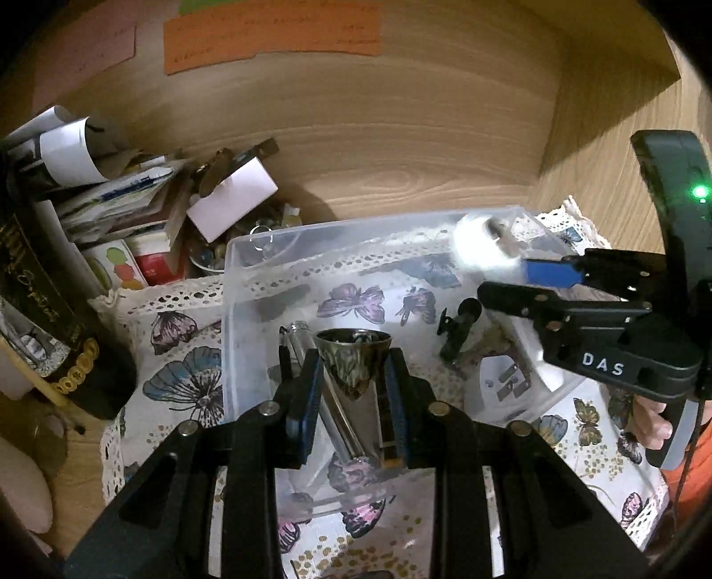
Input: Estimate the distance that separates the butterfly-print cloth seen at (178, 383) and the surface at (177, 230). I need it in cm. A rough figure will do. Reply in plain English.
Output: In the real scene, the butterfly-print cloth seen at (178, 383) and the surface at (177, 230) are separated by 11 centimeters, point to point.
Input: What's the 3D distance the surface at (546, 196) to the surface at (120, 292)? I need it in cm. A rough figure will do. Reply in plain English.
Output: The vector from the surface at (546, 196) to the surface at (120, 292) has a length of 58 centimeters.
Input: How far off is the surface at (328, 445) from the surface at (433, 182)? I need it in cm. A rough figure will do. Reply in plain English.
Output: The 3D distance between the surface at (433, 182) and the surface at (328, 445) comes to 32 centimeters.
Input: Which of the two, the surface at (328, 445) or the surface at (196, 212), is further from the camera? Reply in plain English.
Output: Checking the surface at (328, 445) against the surface at (196, 212), the farther from the camera turns out to be the surface at (196, 212).
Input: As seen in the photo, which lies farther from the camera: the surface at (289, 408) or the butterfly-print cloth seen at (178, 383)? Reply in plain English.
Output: Out of the surface at (289, 408) and the butterfly-print cloth seen at (178, 383), the one further from the camera is the butterfly-print cloth seen at (178, 383).
